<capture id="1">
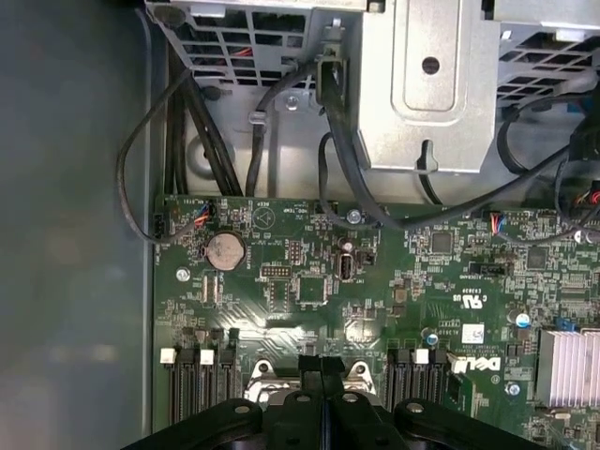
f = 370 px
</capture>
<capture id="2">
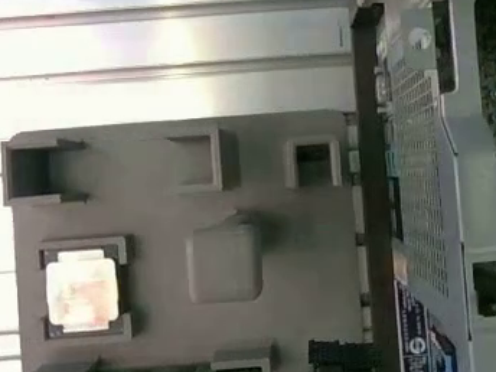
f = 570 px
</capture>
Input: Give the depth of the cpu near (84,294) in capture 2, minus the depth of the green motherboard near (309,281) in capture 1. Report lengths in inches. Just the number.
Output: 5.2
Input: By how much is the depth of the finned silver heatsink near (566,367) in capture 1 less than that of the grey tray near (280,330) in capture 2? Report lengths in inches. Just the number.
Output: 5.9
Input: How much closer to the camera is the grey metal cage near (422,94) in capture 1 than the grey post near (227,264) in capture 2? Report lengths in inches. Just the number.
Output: 3.9
